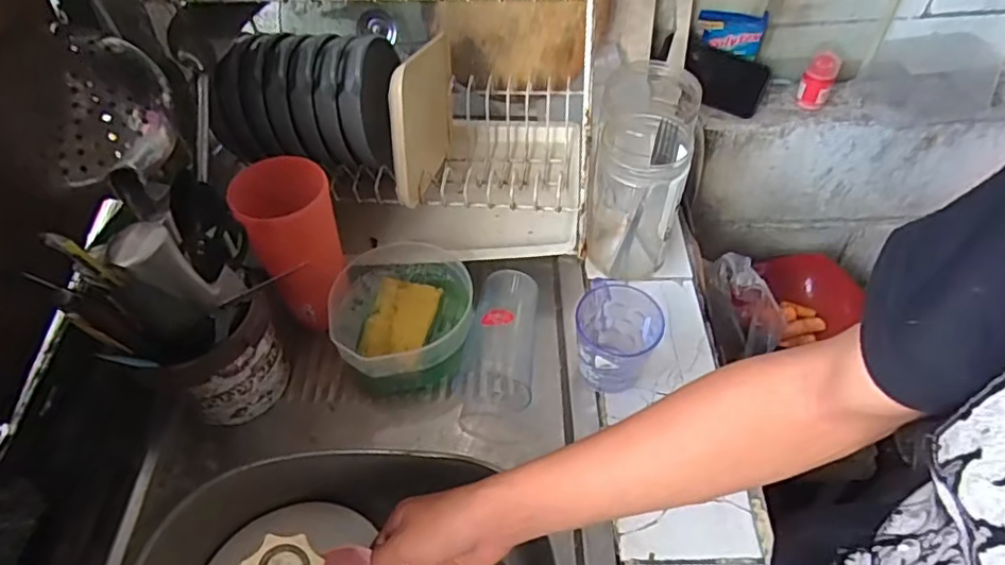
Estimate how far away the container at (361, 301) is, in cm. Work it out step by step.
Opposite edges: (327, 309), (472, 309)
Actual size ≈ 15.2 cm
Size in the image = 472 - 327 = 145 px
Focal length ≈ 610 px
Depth = focal length · actual size / size in the image = 610 · 15.2 / 145 = 63.9 cm
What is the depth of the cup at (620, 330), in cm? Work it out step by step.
Opposite edges: (618, 282), (618, 392)
Actual size ≈ 10.6 cm
Size in the image = 392 - 282 = 110 px
Depth = focal length · actual size / size in the image = 610 · 10.6 / 110 = 58.8 cm
